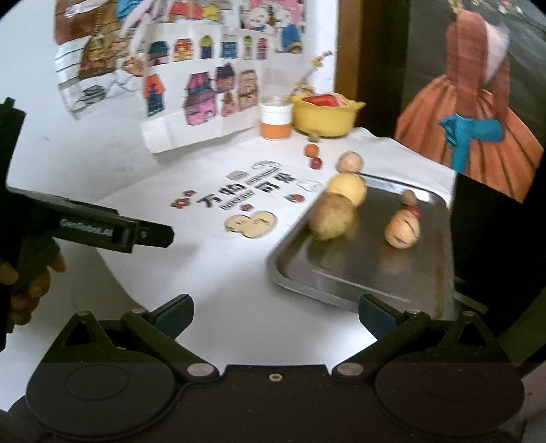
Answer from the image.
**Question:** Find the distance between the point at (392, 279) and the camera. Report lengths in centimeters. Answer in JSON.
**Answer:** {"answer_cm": 26.0}

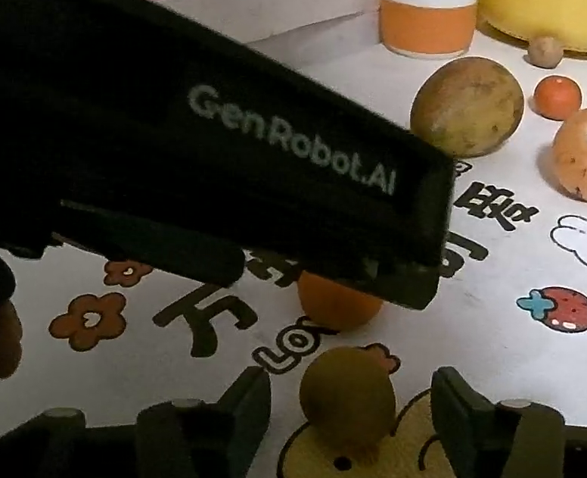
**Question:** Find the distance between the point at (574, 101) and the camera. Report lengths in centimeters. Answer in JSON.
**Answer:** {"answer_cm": 32.3}

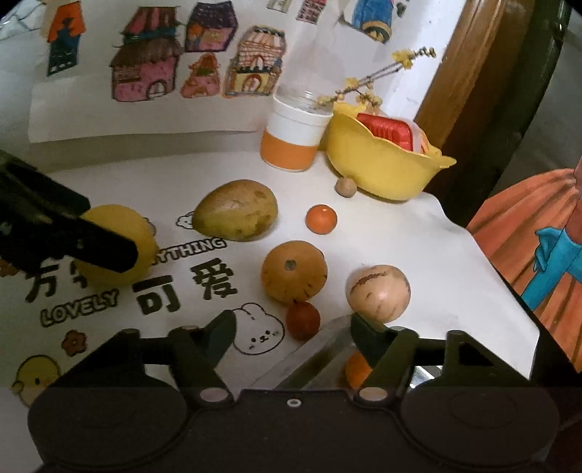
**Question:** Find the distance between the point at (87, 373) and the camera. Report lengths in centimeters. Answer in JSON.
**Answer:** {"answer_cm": 5.2}

